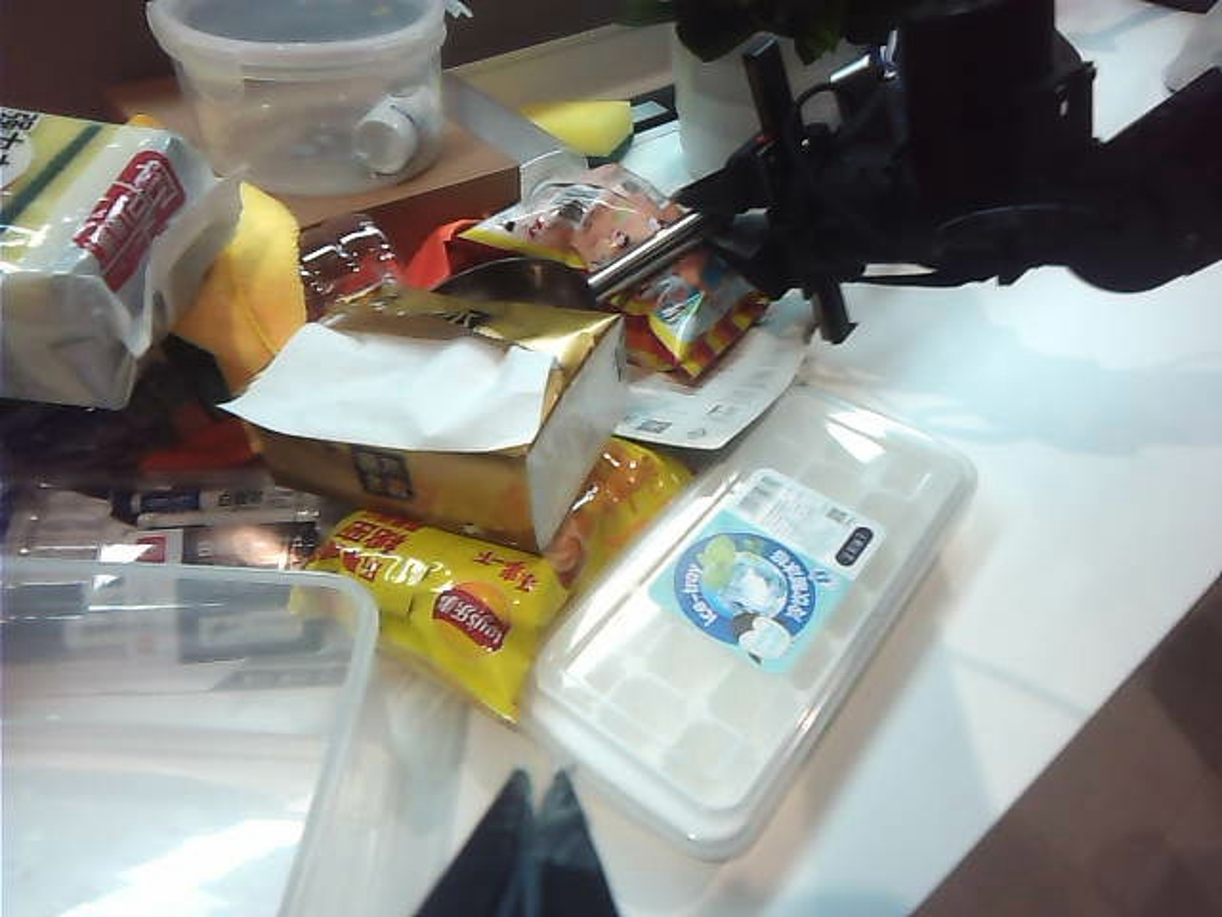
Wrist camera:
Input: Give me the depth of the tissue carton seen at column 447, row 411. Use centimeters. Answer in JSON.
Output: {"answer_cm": 32.4}
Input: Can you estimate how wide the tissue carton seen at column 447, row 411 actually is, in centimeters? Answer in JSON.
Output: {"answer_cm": 9.7}
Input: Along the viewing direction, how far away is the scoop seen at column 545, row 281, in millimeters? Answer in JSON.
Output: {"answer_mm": 514}
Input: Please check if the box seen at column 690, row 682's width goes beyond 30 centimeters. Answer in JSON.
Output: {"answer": false}
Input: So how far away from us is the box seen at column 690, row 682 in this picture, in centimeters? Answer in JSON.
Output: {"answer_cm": 35.2}
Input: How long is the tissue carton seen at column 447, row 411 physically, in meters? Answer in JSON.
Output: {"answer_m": 0.143}
